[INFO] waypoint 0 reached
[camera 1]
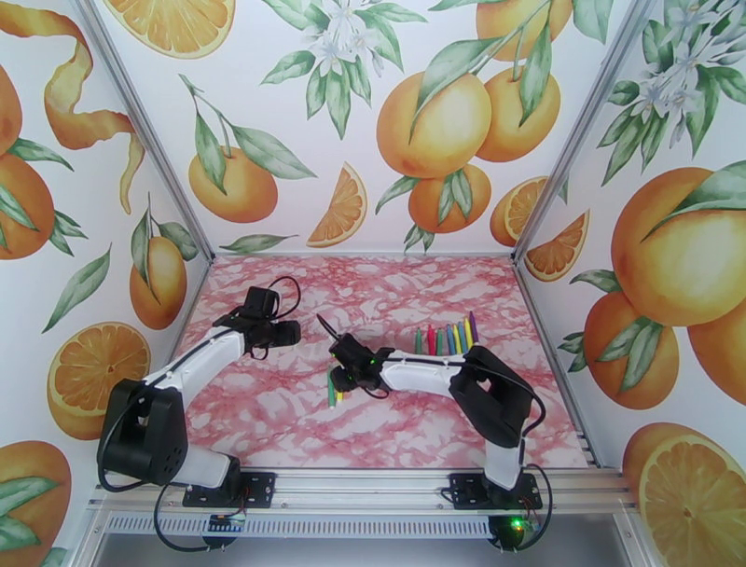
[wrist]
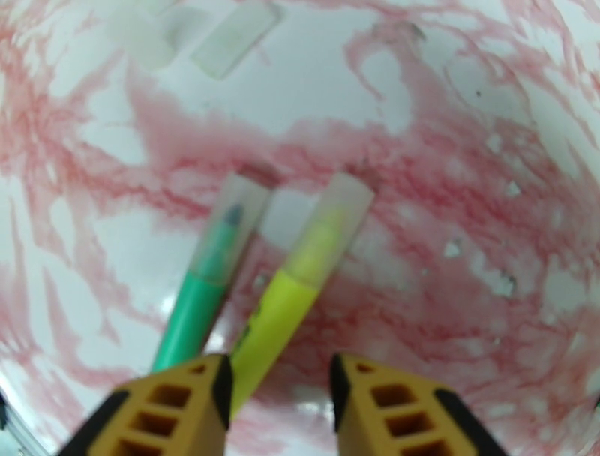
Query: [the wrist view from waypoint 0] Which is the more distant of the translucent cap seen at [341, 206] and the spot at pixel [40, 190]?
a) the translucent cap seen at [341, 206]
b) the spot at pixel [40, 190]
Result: b)
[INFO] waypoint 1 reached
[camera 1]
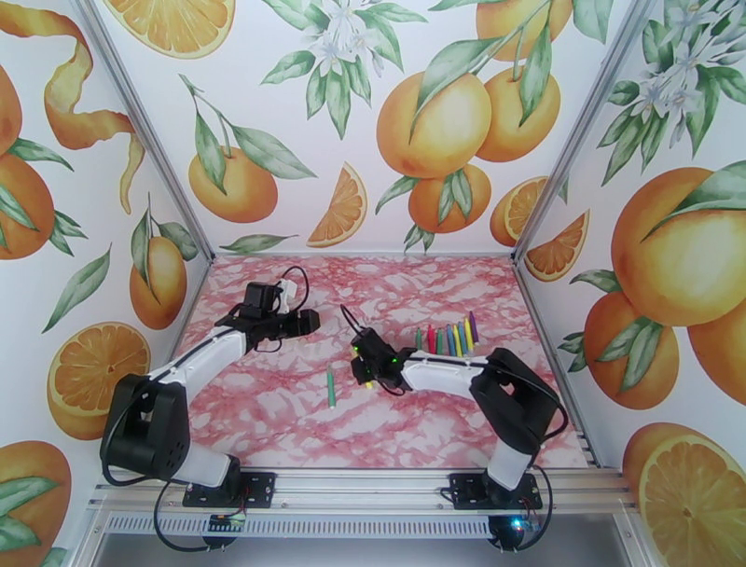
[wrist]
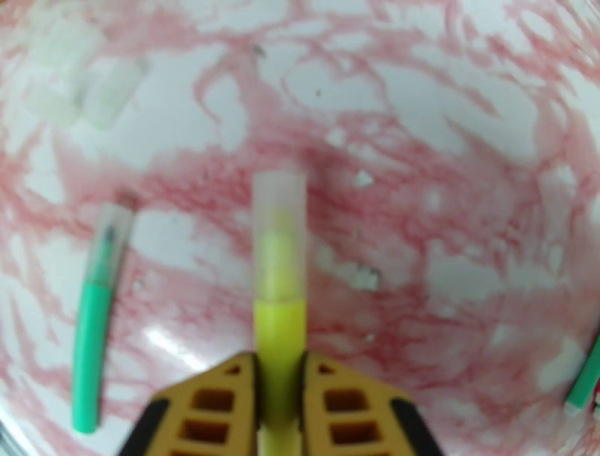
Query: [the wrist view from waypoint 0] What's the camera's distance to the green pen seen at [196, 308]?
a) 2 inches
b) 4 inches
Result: b)
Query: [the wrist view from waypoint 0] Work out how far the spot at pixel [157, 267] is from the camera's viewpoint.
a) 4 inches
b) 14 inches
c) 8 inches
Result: a)
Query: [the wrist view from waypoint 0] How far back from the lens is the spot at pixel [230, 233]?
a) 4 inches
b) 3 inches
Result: a)
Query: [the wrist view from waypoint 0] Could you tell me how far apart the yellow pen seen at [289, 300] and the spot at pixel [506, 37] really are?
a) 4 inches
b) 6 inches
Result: b)
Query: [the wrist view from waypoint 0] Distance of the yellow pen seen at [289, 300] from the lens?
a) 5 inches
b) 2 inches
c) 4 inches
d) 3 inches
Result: c)
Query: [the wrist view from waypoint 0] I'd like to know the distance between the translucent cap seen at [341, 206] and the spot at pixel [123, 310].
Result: 4 inches
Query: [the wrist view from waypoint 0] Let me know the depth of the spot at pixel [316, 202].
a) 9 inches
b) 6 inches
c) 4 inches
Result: c)
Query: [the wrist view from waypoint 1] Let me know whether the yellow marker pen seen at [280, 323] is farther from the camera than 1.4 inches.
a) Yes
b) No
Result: a)
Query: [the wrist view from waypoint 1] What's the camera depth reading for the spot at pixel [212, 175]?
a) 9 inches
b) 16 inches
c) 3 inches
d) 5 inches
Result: d)
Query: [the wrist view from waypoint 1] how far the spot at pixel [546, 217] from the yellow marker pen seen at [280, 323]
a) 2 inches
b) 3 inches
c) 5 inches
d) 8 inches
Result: c)
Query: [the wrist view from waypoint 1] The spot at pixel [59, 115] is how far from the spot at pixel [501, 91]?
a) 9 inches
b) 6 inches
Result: a)
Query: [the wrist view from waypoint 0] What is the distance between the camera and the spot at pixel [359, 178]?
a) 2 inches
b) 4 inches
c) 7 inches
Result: b)
